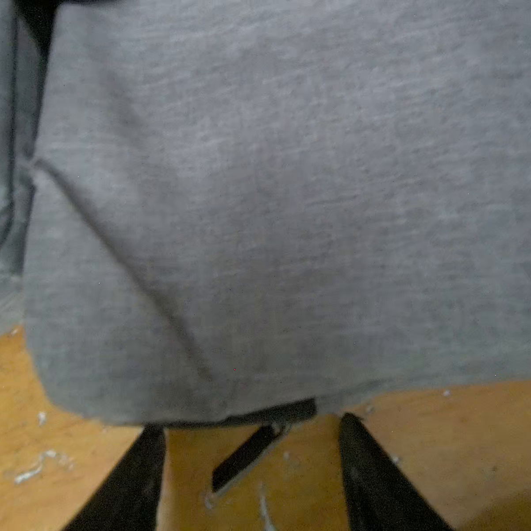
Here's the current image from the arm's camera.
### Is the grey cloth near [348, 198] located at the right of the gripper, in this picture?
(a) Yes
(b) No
(a)

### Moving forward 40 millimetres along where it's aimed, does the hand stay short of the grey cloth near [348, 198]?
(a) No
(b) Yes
(a)

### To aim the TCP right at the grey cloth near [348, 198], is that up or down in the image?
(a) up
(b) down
(a)

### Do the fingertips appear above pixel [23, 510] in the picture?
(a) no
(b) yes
(b)

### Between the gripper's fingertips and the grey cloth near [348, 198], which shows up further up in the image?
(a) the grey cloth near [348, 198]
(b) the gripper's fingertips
(a)

